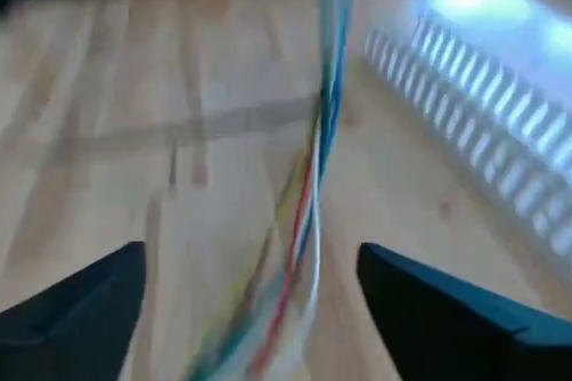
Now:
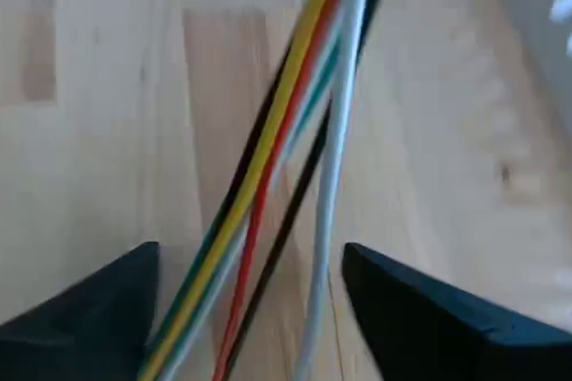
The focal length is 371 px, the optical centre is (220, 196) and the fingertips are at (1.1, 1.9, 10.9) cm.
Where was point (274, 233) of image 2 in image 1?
[302, 236]
